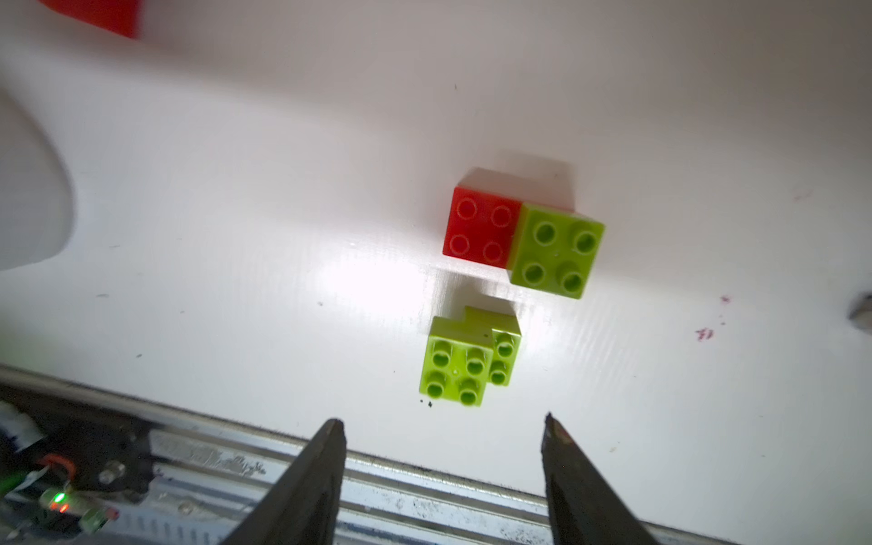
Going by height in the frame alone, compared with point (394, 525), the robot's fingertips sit higher.
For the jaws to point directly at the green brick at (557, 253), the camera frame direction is up.
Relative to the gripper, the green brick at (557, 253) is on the right.
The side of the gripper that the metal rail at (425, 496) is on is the left.
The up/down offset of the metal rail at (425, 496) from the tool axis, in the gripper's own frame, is 14.3 cm down.
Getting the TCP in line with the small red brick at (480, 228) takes 1.5 cm right and 4.1 cm up.
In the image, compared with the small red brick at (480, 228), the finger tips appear lower.
